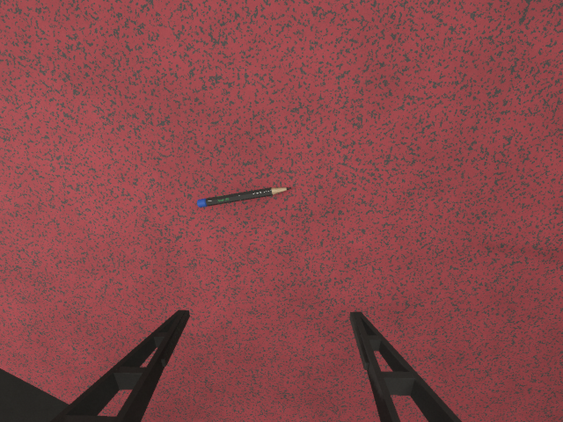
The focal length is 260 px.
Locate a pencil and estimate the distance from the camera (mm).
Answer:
[240,196], 234 mm

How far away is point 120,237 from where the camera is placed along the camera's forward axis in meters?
0.262

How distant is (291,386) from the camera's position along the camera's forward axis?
1.045 feet

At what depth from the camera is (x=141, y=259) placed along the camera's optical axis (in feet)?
0.883

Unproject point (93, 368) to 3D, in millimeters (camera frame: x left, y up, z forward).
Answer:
(232, -195, 324)

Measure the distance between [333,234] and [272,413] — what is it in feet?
0.854

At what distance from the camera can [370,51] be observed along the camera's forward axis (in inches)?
7.83

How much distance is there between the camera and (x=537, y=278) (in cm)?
25.6

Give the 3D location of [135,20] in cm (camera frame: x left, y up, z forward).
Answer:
(11.1, 14.5, 19.9)

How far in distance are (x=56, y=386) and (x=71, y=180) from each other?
0.287 meters

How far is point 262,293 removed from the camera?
27.6 centimetres

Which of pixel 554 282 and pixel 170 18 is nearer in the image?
pixel 170 18

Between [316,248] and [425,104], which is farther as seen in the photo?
[316,248]

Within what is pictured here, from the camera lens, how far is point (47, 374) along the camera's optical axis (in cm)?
33.1

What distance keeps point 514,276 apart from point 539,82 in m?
0.174

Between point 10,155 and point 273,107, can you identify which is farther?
point 10,155

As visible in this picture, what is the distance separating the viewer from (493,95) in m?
0.205

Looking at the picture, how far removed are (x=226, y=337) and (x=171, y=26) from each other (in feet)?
0.987
